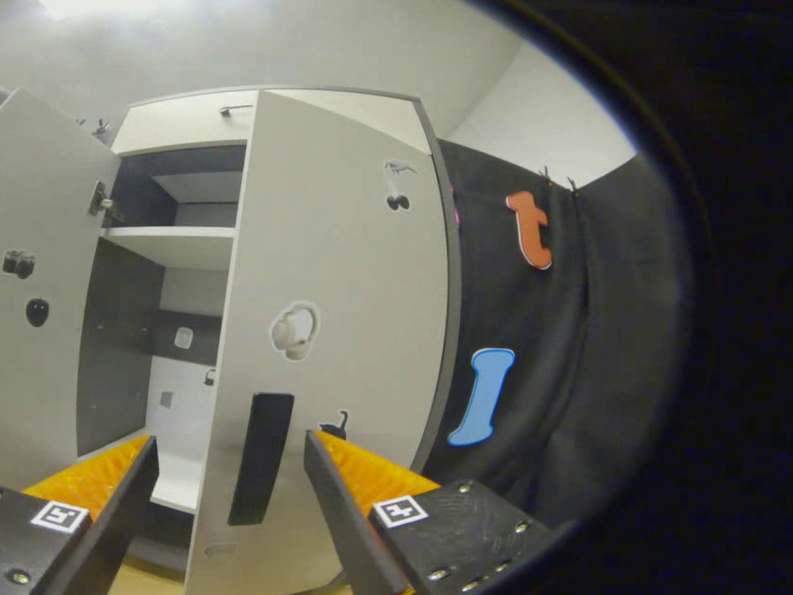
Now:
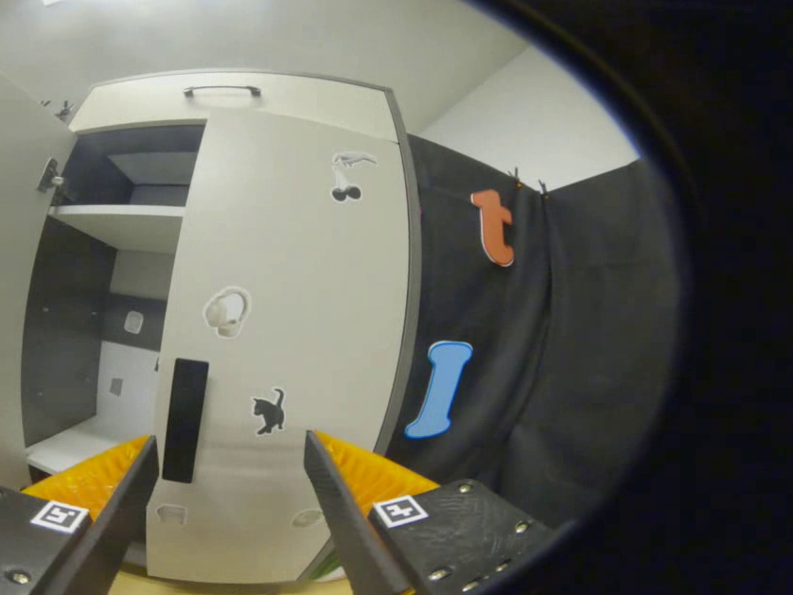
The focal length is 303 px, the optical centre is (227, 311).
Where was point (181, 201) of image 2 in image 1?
[229, 220]
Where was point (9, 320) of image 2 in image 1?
[67, 338]
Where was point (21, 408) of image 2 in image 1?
[76, 421]
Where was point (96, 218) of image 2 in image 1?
[146, 239]
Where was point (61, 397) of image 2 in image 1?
[113, 410]
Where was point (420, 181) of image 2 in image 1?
[455, 187]
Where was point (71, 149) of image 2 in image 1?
[116, 172]
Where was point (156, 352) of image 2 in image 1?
[208, 366]
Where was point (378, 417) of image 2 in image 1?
[420, 425]
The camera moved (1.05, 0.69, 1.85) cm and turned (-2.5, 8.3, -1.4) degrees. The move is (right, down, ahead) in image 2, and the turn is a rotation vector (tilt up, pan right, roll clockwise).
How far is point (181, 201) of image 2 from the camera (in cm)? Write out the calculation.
Same point in image 1: (229, 220)
Lens distortion: too large to triangulate
Depth by eye ≈ 64.3 cm
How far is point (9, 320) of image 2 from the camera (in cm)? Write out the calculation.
Same point in image 1: (67, 338)
Lens distortion: too large to triangulate
Depth by eye ≈ 33.9 cm
